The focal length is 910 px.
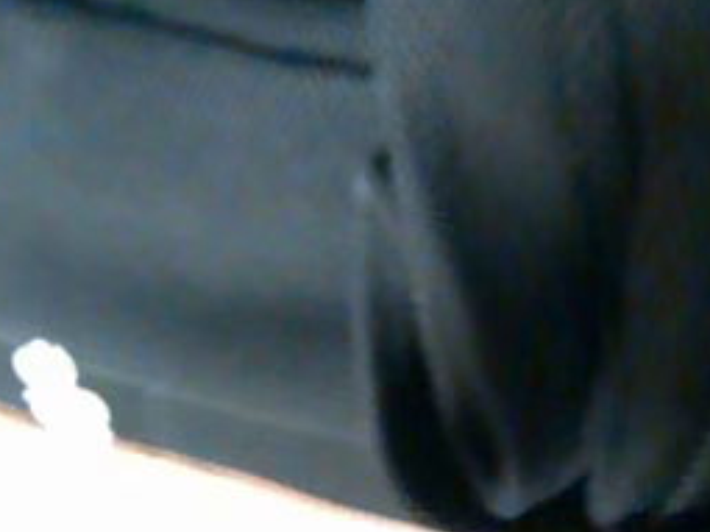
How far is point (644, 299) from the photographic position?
3.27 inches

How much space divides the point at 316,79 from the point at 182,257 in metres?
0.029

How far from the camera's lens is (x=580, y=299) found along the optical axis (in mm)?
85

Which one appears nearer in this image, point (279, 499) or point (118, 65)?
point (118, 65)

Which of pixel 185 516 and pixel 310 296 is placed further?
pixel 185 516

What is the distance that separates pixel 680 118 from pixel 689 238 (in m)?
0.011

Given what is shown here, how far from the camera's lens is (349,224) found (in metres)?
0.094

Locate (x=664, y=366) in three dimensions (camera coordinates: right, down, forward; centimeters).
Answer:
(3.0, 1.0, 8.5)

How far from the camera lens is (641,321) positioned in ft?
0.275

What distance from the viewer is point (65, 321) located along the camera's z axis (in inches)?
4.69

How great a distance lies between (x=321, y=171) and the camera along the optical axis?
0.304 ft

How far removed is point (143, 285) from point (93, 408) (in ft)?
0.136

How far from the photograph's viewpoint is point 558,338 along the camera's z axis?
0.086m

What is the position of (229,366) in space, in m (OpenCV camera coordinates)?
(-0.015, 0.012, 0.110)

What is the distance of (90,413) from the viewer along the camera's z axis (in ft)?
0.474

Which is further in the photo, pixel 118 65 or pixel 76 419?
pixel 76 419

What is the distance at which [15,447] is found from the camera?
177mm

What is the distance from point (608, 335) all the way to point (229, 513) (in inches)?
3.65

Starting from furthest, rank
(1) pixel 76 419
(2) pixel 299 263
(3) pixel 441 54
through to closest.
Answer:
(1) pixel 76 419, (2) pixel 299 263, (3) pixel 441 54

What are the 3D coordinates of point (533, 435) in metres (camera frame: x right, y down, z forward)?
(0.018, 0.017, 0.089)

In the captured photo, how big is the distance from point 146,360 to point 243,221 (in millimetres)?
28

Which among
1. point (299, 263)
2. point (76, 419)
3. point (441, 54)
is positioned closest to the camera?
point (441, 54)
